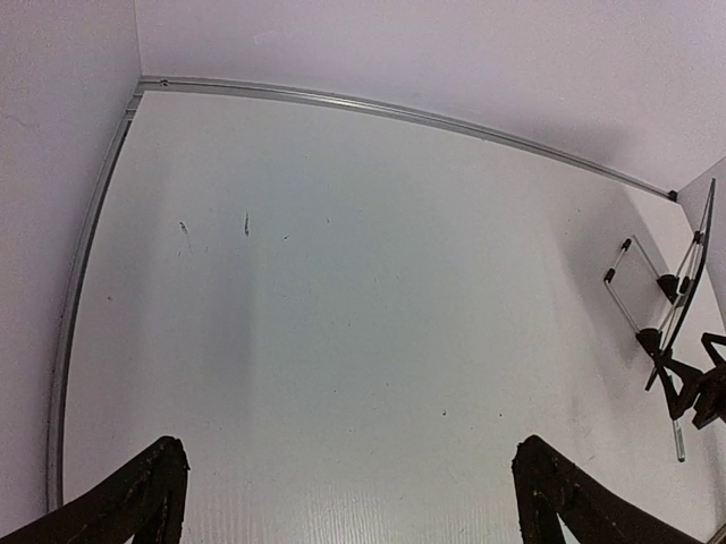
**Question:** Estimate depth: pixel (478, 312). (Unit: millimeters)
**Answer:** 401 mm.

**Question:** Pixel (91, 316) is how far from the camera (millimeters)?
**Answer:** 291 mm.

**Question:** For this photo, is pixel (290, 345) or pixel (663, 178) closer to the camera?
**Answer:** Pixel (290, 345).

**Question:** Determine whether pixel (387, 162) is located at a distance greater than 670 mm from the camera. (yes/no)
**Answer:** No.

